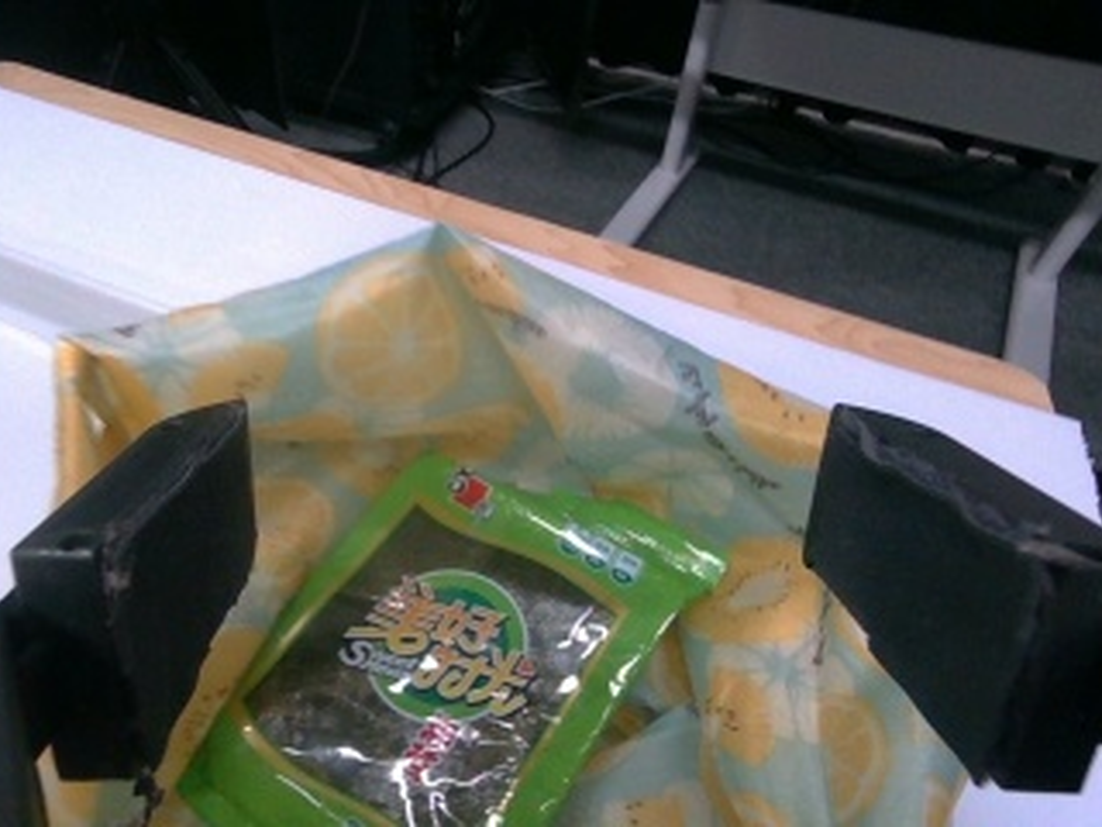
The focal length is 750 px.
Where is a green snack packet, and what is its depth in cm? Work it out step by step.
Position in the image: (445, 666)
Opposite edges: (312, 583), (578, 768)
Apparent size = sqrt((578 - 312)**2 + (768 - 583)**2) = 324 px
True size ~ 9.9 cm
Distance from the camera = focal length * true size / apparent size = 750 * 9.9 / 324 = 22.9 cm
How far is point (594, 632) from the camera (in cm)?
23.2
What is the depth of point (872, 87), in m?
1.56
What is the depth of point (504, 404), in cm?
24.6
